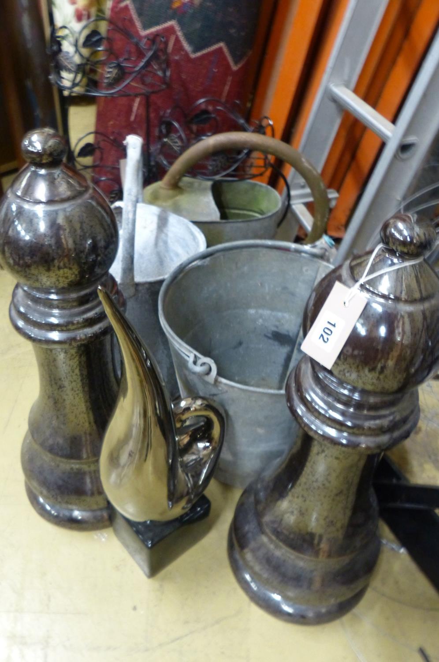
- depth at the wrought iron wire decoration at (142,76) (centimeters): 135.6
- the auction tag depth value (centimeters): 66.1
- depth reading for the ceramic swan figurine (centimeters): 75.5
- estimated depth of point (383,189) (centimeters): 121.2
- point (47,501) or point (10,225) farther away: point (47,501)
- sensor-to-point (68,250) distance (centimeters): 69.8
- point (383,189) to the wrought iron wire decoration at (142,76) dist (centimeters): 51.4
